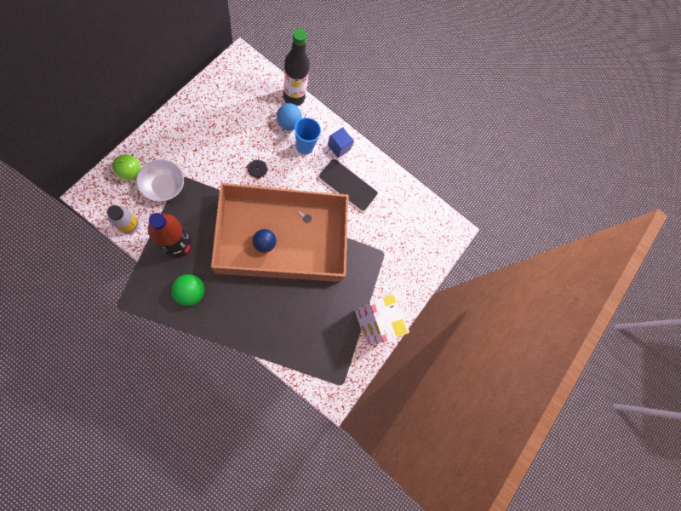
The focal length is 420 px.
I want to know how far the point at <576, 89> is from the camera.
The distance from the camera to the point at <576, 89> is 240.6cm.
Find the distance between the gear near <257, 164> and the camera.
The gear near <257, 164> lies at roughly 107.0cm from the camera.
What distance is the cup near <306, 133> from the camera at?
From where the picture was taken, the cup near <306, 133> is about 108.9cm away.
